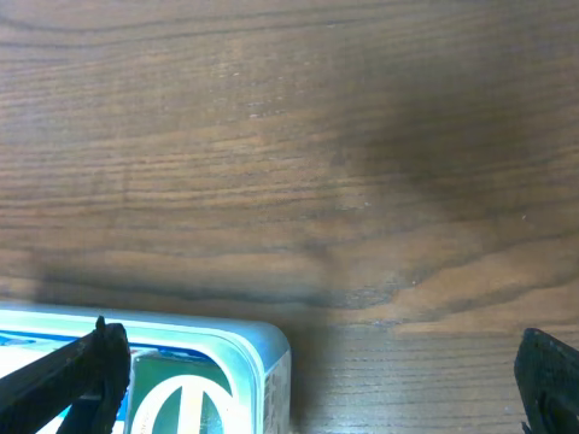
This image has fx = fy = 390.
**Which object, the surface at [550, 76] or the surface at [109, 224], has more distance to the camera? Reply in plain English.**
the surface at [109, 224]

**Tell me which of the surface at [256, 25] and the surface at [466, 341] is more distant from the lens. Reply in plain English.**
It's the surface at [256, 25].

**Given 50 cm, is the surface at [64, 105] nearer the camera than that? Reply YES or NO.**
YES

